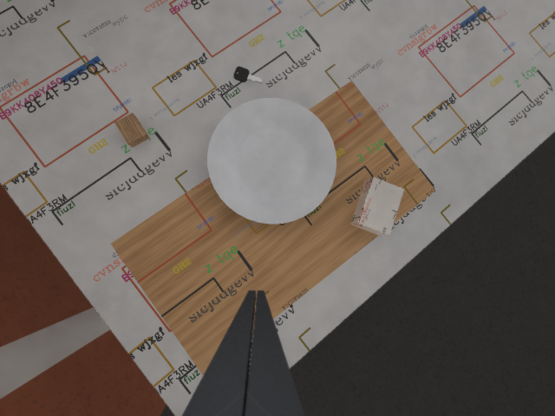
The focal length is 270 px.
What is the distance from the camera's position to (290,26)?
448mm

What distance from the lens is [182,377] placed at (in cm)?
37.5

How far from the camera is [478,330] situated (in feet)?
3.952

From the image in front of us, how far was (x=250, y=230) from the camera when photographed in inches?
15.91

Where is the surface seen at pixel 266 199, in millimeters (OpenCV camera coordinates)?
(-16, -12, 405)

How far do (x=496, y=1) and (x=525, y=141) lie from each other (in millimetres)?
260

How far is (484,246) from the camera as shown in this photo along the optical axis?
1.251 m

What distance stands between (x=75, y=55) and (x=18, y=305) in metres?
0.459

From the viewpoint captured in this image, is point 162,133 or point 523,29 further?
point 523,29

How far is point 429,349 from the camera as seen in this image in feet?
3.860

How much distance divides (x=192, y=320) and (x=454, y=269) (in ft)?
4.095

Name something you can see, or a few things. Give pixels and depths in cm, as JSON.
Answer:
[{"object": "key", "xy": [244, 75], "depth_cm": 42.8}, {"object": "box", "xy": [377, 206], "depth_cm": 39.4}, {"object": "block", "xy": [132, 130], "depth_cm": 39.2}, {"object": "plate", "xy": [271, 160], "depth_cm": 41.5}]

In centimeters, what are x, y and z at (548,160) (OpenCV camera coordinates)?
(131.4, -22.9, 133.0)

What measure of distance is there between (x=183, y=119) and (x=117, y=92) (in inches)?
4.12

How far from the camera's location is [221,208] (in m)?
0.404

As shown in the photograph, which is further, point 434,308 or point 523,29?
point 434,308

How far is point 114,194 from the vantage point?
1.292ft

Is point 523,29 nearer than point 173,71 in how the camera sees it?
No
